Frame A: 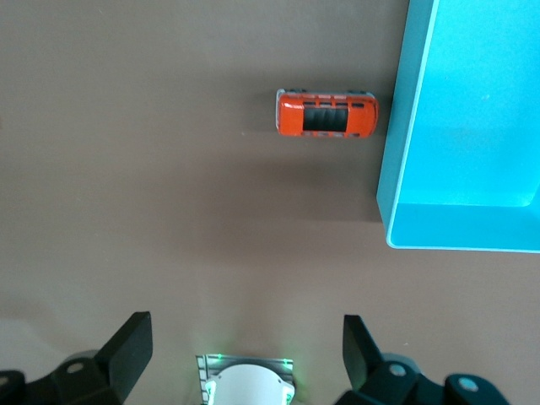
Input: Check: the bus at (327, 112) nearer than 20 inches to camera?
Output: Yes.
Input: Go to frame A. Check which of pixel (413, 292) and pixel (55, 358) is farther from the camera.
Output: pixel (55, 358)
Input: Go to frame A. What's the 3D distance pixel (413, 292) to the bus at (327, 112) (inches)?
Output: 14
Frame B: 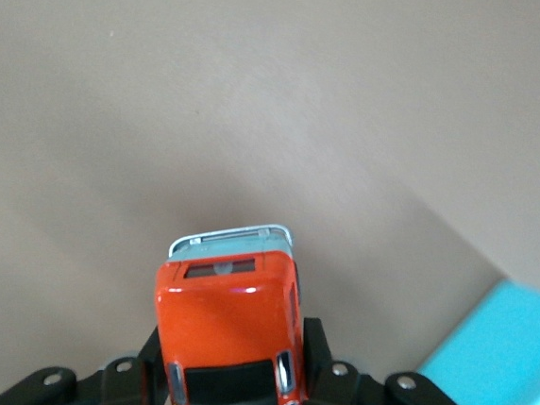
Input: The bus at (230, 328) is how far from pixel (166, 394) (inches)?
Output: 2
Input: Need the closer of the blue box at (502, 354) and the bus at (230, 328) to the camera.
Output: bus
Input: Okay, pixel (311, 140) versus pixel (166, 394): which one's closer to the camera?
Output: pixel (166, 394)
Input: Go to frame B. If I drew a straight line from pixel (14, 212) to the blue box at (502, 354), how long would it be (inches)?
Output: 14
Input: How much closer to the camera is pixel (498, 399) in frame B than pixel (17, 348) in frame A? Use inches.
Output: 18
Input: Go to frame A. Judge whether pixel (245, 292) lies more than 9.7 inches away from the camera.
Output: Yes.
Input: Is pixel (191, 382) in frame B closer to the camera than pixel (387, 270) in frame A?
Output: Yes.
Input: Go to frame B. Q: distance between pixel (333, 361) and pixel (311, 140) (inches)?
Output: 7
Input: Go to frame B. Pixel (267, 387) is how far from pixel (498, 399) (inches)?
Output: 7
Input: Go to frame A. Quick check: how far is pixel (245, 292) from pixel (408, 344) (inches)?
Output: 13
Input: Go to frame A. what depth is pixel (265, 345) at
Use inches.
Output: 25
